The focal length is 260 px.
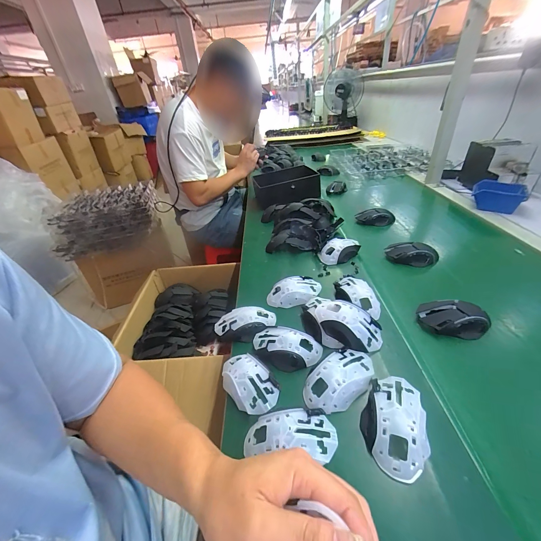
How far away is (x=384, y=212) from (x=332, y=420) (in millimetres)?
618

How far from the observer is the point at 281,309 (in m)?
0.534

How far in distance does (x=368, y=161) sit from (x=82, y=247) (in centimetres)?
156.7

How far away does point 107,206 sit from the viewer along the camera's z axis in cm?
142.1

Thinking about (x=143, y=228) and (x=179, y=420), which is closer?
(x=179, y=420)

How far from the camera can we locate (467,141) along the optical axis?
982 millimetres

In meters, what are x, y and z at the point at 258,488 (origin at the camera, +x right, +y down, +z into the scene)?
(-0.008, 0.152, 0.178)

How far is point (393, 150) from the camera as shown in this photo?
1.421 meters

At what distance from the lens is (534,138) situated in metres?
0.856

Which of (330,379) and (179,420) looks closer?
(179,420)

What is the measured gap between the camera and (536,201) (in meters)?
0.828

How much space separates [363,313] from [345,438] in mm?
189

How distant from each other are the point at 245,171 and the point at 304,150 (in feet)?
2.715

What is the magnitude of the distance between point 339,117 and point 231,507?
2.867 metres

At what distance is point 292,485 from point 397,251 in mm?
558

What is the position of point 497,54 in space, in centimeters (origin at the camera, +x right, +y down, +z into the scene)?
(75.2, -71.5, 84.9)

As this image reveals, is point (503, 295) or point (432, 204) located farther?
point (432, 204)

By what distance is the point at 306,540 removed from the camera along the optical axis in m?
0.154

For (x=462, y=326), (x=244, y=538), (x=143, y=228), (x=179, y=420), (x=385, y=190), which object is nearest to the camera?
(x=244, y=538)

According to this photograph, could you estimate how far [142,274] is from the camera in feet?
5.177

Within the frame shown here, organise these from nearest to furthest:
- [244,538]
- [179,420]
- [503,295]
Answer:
[244,538], [179,420], [503,295]

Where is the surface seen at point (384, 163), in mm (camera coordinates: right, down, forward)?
(539, -503, 1208)

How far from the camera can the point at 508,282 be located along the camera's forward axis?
2.193 feet
